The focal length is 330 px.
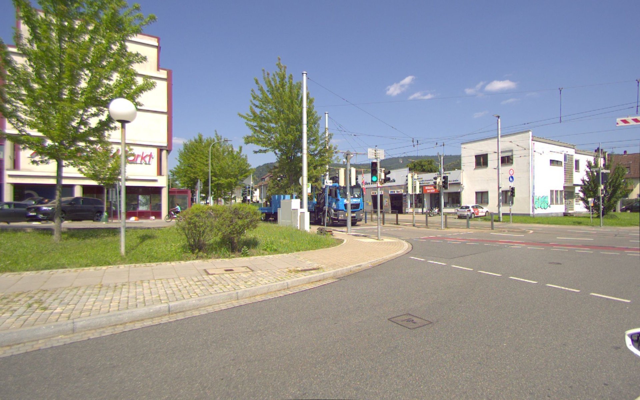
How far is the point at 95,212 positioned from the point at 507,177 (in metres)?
33.8

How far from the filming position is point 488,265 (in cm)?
800

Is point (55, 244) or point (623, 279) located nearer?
point (623, 279)

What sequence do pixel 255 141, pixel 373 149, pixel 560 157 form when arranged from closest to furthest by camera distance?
1. pixel 373 149
2. pixel 255 141
3. pixel 560 157

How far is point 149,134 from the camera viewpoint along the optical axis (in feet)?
113

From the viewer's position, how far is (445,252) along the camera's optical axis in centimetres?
982

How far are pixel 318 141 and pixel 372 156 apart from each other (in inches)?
427

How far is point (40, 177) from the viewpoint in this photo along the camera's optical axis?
2995 cm

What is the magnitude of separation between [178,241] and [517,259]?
30.5 feet

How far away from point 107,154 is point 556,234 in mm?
26523

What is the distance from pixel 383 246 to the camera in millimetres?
10686

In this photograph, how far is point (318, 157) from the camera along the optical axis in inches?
954

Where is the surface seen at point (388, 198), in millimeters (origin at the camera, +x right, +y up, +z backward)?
(10492, 646, -52526)

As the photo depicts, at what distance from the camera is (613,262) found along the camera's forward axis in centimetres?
871

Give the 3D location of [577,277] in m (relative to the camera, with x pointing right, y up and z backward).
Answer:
(5.28, -1.50, -6.80)

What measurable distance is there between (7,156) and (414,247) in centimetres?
3610

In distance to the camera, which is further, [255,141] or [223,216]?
[255,141]

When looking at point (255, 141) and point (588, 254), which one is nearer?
point (588, 254)

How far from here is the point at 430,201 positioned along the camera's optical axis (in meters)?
50.9

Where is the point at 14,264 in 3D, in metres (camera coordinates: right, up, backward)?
(-6.03, -1.17, -6.44)

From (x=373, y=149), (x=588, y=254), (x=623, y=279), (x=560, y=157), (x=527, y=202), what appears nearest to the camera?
(x=623, y=279)

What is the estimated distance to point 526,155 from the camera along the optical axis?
34.6 meters

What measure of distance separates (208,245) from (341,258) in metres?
3.54
